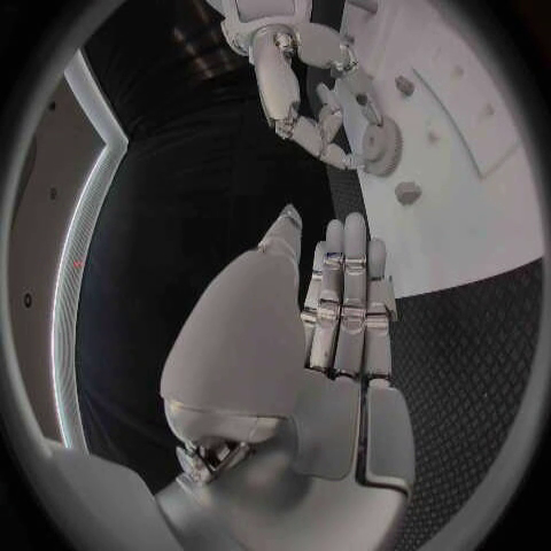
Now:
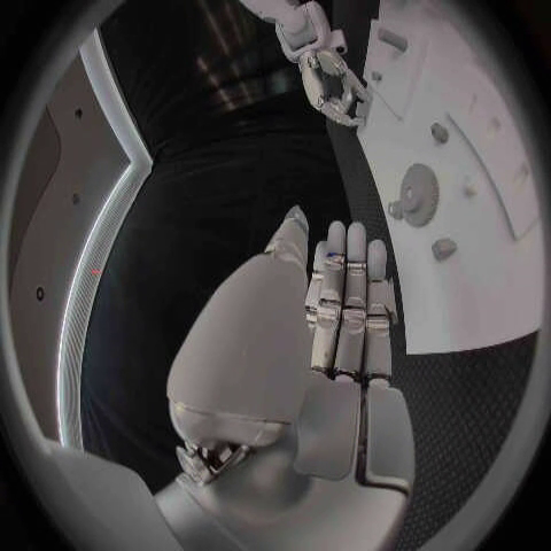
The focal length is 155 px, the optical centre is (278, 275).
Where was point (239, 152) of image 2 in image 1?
[217, 120]
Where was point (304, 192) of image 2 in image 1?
[285, 158]
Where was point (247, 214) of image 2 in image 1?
[226, 183]
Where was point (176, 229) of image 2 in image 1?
[155, 206]
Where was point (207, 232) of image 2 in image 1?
[186, 205]
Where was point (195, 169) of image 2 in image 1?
[172, 142]
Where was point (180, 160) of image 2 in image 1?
[157, 134]
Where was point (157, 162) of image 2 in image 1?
[133, 140]
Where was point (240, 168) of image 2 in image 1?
[218, 137]
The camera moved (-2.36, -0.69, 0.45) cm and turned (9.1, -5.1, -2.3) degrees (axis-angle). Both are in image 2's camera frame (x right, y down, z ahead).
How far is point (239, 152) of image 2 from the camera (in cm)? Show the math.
Match in image 1: (217, 120)
Lens distortion: too large to triangulate
Depth by eye ~ 100.5 cm
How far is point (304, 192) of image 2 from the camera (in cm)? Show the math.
Match in image 1: (285, 158)
Lens distortion: too large to triangulate
Depth by eye ~ 81.7 cm
